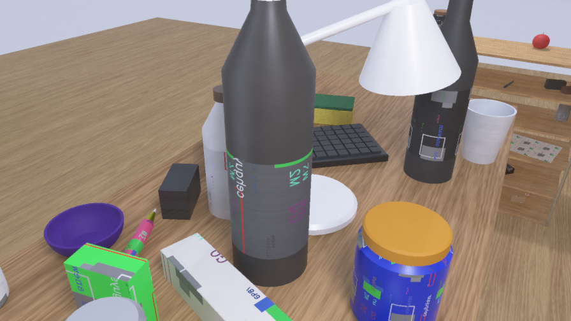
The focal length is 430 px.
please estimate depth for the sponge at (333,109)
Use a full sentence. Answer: As far as I can tell, the sponge at (333,109) is 837 millimetres from the camera.
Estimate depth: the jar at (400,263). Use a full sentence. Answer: The z-distance from the camera to the jar at (400,263) is 373 millimetres.
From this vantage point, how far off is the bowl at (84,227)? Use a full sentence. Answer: From where the picture was taken, the bowl at (84,227) is about 552 millimetres away.
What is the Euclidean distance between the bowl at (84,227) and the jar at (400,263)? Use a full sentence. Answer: Measured in 3D, the distance from the bowl at (84,227) to the jar at (400,263) is 396 millimetres.
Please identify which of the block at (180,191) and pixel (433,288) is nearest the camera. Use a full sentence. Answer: Between the block at (180,191) and pixel (433,288), the lens is nearest to pixel (433,288).
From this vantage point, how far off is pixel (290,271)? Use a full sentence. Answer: The estimated depth of pixel (290,271) from the camera is 476 millimetres.
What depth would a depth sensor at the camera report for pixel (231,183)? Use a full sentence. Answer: The distance between the camera and pixel (231,183) comes out to 439 millimetres.
